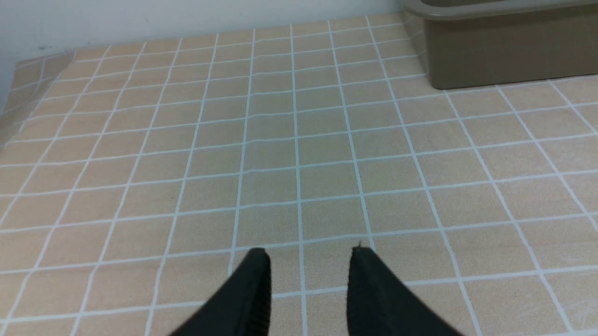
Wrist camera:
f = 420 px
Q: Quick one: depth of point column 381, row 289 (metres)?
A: I'd say 0.09 m.
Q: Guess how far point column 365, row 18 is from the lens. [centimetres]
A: I'd say 54 cm.
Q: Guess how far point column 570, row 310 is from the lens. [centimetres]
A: I'd estimate 24 cm.
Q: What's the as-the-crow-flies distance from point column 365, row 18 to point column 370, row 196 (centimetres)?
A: roughly 32 cm
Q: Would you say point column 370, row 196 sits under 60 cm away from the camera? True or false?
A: true
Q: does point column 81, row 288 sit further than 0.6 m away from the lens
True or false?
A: false
